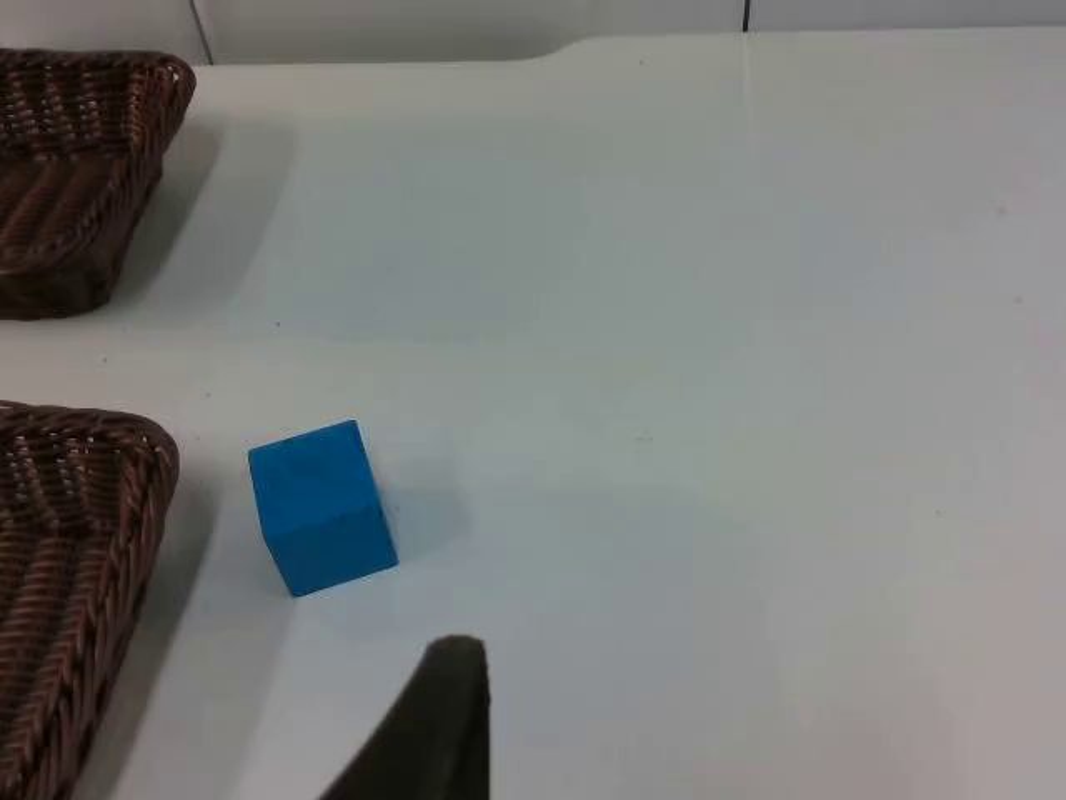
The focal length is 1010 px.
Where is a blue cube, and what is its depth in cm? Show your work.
Pixel: (322, 509)
Endpoints: (296, 436), (342, 583)
Apparent size = sqrt((342 - 296)^2 + (583 - 436)^2) = 154 px
Physical size: about 6.7 cm
Depth = focal length * physical size / apparent size = 1010 * 6.7 / 154 = 43.9 cm
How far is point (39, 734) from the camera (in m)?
0.349
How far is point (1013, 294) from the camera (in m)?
0.536
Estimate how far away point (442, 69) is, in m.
0.717
